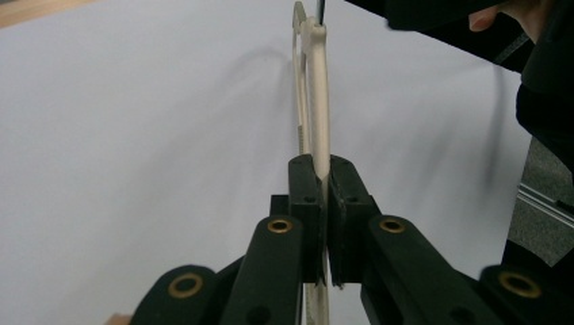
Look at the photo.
From this vantage point, how far off is the point at (183,251) in inches? Number only. 7.4
Work out how far the point at (336,92) is from the camera's viewpoint. [inches] Number only. 12.0
How far from the camera would you say the point at (402,99) is in inches? Number only. 12.3
Give me the range from the camera to the point at (271,171). [inches] Number only. 9.2
